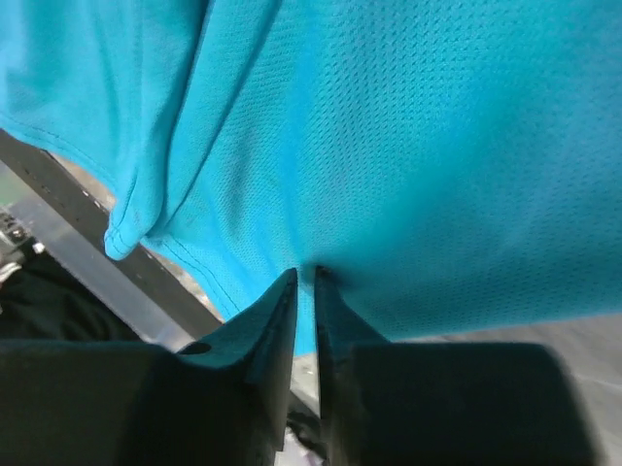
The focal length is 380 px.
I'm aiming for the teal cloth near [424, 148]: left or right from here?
Right

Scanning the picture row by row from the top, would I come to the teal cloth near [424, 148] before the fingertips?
Yes

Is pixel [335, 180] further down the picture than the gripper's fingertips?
No

